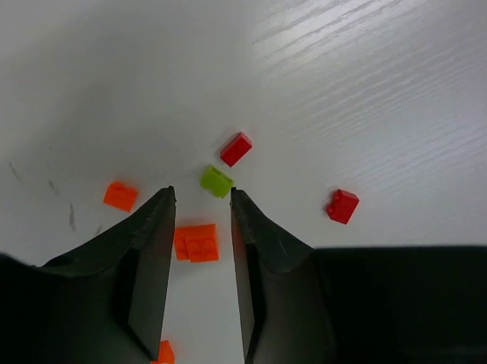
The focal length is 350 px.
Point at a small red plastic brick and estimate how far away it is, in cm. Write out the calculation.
Position in the image: (343, 203)
Endpoints: (334, 220), (348, 192)
Apparent size = sqrt((348 - 334)**2 + (220 - 192)**2) = 31 px
Actual size ~ 1.7 cm
Depth = focal length * actual size / apparent size = 350 * 1.7 / 31 = 19.2 cm
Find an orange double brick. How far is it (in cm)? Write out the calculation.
Position in the image: (197, 246)
Endpoints: (194, 226), (197, 261)
Apparent size = sqrt((197 - 194)**2 + (261 - 226)**2) = 35 px
Actual size ~ 1.9 cm
Depth = focal length * actual size / apparent size = 350 * 1.9 / 35 = 19.0 cm
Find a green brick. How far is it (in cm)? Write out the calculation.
Position in the image: (214, 182)
Endpoints: (209, 191), (223, 173)
Apparent size = sqrt((223 - 209)**2 + (191 - 173)**2) = 23 px
Actual size ~ 1.2 cm
Depth = focal length * actual size / apparent size = 350 * 1.2 / 23 = 18.3 cm
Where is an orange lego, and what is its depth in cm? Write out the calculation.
Position in the image: (120, 196)
Endpoints: (106, 190), (135, 201)
Apparent size = sqrt((135 - 106)**2 + (201 - 190)**2) = 31 px
Actual size ~ 1.6 cm
Depth = focal length * actual size / apparent size = 350 * 1.6 / 31 = 18.1 cm
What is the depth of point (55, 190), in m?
0.192
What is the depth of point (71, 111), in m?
0.177
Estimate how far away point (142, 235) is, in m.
0.092
